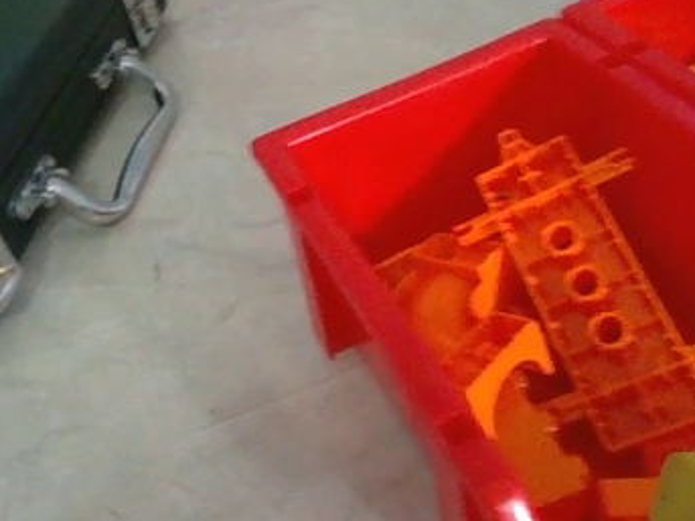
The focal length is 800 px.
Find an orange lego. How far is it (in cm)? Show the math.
Position in the image: (627, 359)
Opposite edges: (498, 138), (679, 431)
Span in the image = √((679 − 498)² + (431 − 138)²) = 344 px
Physical span ≈ 10.6 cm
Distance = focal length × physical span ÷ span in the image = 800 × 10.6 ÷ 344 = 24.7 cm
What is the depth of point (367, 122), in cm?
26.6
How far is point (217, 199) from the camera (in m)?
0.370
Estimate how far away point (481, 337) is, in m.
0.228
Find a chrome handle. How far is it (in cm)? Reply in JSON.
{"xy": [49, 187], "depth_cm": 35.5}
